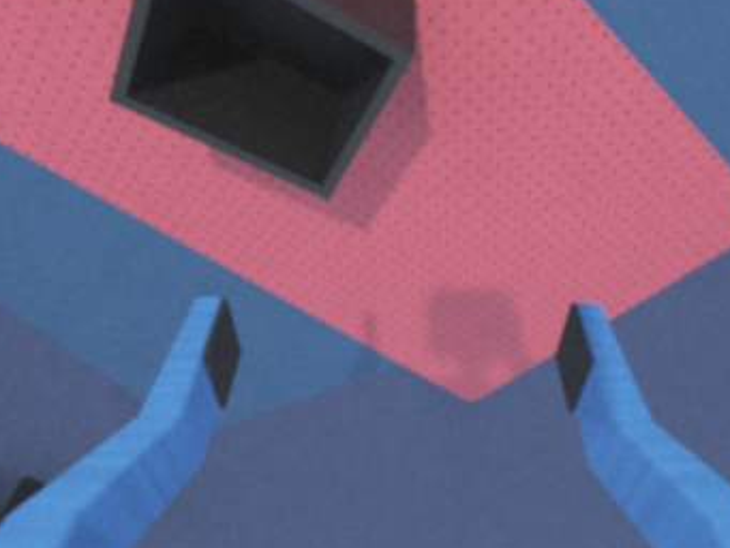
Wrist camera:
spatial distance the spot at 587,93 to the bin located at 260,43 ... 171mm
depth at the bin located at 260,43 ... 274mm
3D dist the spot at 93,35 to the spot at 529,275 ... 290mm
